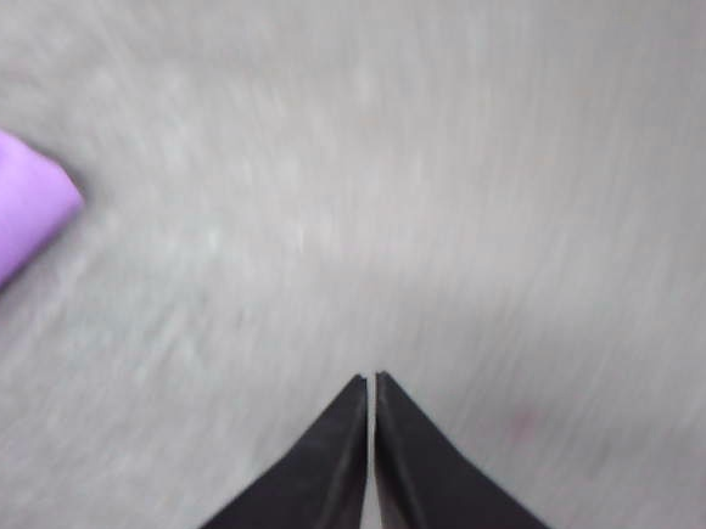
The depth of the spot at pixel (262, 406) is 28.4 cm.
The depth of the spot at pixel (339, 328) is 30.1 cm.
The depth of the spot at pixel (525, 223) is 32.1 cm.
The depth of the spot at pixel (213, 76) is 41.1 cm.
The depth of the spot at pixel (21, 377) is 30.5 cm.
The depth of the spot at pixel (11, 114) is 41.1 cm.
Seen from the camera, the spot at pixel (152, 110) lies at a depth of 39.9 cm.
